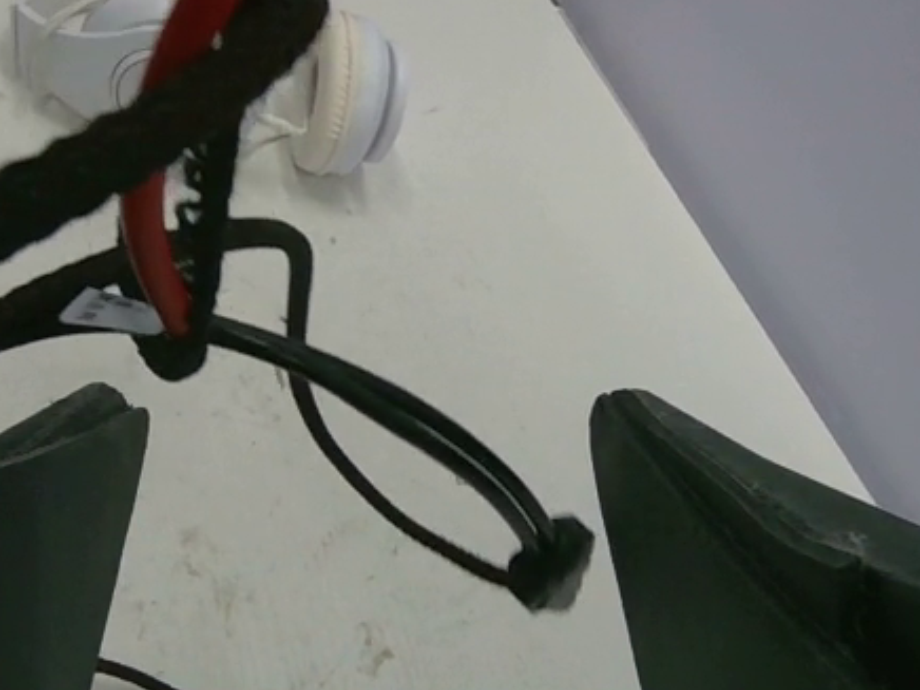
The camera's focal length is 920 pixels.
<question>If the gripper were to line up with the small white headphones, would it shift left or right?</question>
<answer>left</answer>
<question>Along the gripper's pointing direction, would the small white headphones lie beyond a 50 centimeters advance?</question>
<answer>no</answer>
